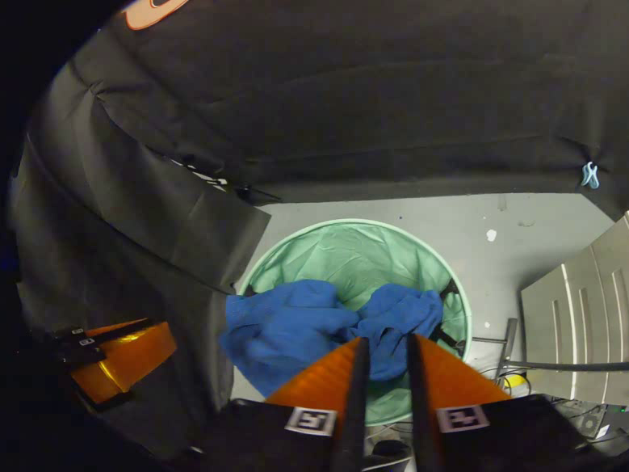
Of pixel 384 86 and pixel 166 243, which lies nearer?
pixel 384 86

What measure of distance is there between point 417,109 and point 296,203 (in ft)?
2.709

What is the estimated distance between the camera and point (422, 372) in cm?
9.6

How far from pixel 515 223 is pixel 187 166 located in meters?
1.391

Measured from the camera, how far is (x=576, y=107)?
1.267ft

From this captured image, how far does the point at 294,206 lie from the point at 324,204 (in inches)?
6.87

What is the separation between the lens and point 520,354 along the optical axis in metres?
0.561

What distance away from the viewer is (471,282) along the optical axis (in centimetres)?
77.9

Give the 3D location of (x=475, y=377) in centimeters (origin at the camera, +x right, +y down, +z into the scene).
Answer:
(6.6, 7.3, 8.2)

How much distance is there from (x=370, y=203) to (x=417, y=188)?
232mm

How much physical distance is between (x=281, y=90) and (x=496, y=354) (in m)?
1.137

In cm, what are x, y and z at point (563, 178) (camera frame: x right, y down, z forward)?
(103.0, -29.1, 69.3)

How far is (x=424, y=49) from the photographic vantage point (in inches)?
16.68

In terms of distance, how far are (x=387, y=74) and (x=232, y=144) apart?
23.61 inches

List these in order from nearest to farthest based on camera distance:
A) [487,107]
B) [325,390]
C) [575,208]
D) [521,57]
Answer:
[325,390]
[521,57]
[487,107]
[575,208]

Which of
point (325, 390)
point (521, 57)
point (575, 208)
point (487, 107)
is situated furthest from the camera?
point (575, 208)

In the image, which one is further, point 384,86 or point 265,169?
point 265,169

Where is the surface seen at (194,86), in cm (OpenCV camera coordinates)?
(-40.0, -48.1, 59.2)

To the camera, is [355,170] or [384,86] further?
[355,170]

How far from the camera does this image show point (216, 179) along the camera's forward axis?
1086mm

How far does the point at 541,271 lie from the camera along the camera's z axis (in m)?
0.670

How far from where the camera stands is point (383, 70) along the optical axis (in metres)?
0.518

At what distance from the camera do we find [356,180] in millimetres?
1029
